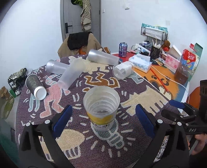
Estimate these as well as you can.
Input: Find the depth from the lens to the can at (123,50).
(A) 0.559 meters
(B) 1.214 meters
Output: (A) 0.559 meters
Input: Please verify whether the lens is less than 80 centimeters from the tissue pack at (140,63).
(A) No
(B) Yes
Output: (B) Yes
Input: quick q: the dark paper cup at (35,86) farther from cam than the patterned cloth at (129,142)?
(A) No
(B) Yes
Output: (B) Yes
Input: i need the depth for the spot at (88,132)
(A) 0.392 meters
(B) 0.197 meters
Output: (B) 0.197 meters
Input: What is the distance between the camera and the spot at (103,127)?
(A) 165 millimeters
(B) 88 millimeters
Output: (A) 165 millimeters
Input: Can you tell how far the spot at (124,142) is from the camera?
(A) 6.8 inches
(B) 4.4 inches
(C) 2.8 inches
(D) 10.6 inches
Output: (A) 6.8 inches
